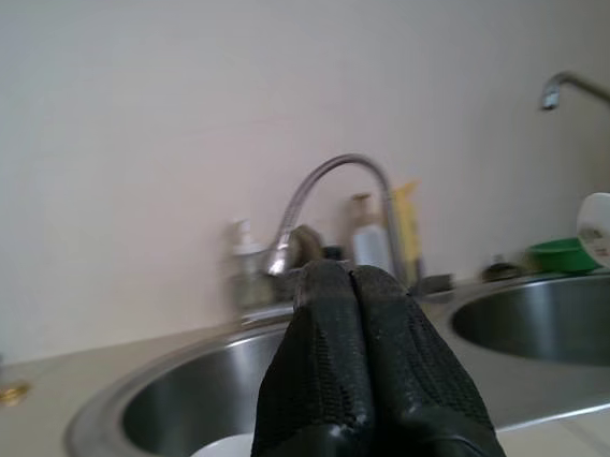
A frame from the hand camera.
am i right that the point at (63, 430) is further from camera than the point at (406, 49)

No.

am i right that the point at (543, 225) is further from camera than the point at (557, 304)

Yes.

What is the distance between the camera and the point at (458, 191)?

78 centimeters.

